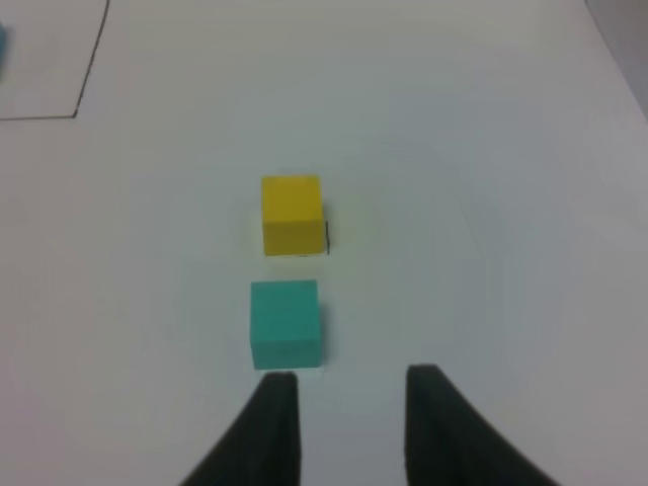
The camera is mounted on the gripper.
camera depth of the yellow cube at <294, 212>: 41 centimetres
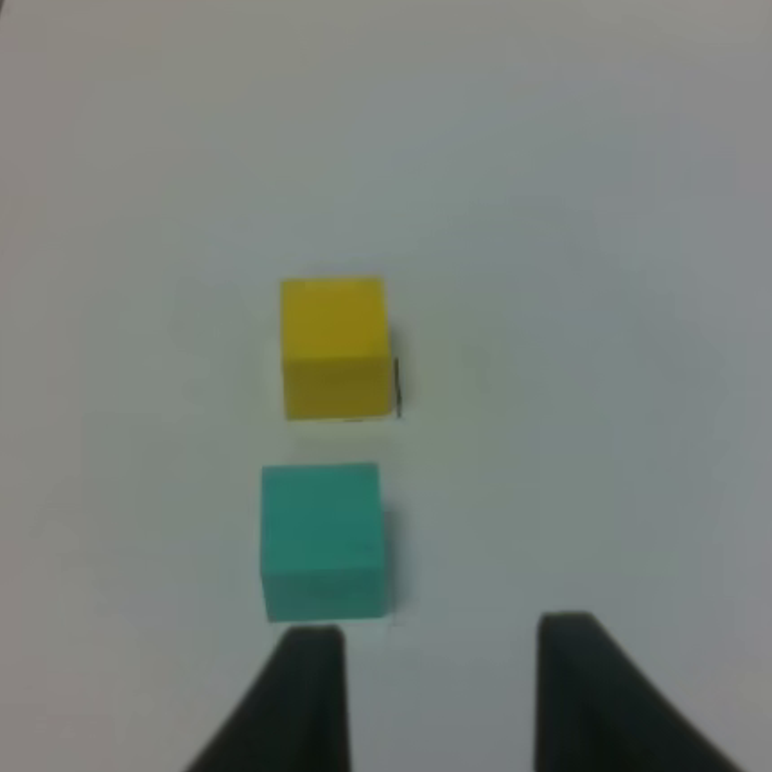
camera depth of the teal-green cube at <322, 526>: 36 centimetres
